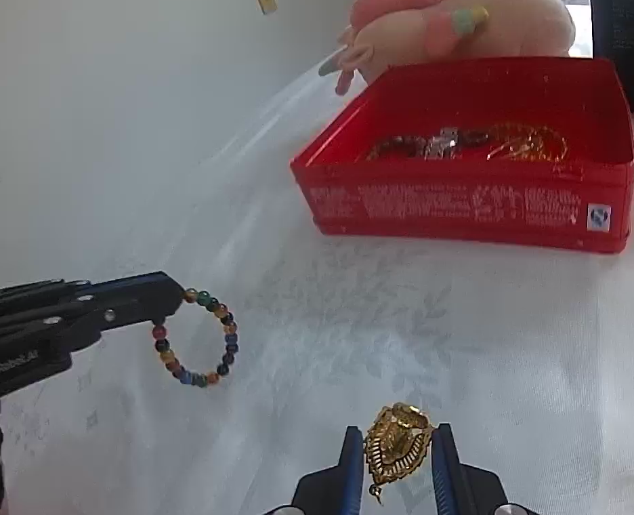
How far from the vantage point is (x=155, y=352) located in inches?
13.41

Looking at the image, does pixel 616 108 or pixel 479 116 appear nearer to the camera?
pixel 616 108

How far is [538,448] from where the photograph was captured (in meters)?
0.16

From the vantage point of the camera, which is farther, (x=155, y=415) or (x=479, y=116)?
(x=479, y=116)

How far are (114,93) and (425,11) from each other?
98.0 centimetres

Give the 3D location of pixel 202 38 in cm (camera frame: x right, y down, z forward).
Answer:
(-42.1, -76.2, 126.0)

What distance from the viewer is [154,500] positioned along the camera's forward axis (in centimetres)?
22.7

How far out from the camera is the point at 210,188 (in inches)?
22.05

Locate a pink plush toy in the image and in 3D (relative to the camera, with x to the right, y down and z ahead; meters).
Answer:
[465, 24], at (0.146, -0.264, 0.386)

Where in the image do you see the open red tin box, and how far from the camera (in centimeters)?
(465, 207), 26.6 centimeters

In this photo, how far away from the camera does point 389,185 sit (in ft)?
0.94

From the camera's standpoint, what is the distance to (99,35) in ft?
3.21

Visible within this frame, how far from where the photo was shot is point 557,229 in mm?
236

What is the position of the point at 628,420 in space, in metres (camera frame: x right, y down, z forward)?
(0.148, 0.074, 0.146)

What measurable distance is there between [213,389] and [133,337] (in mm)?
146

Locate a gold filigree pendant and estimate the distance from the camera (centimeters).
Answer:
[397,441], 11.6 centimeters

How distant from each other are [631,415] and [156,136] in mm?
1328

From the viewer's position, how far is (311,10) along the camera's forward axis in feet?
5.32

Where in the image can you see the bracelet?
(198, 336)

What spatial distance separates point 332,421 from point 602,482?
0.15 metres
